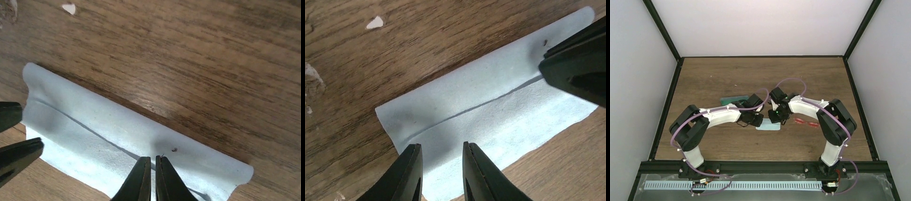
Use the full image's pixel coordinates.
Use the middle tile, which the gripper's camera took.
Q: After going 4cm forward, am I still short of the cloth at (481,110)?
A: No.
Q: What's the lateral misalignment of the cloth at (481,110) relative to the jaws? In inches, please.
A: Right by 0.8in.
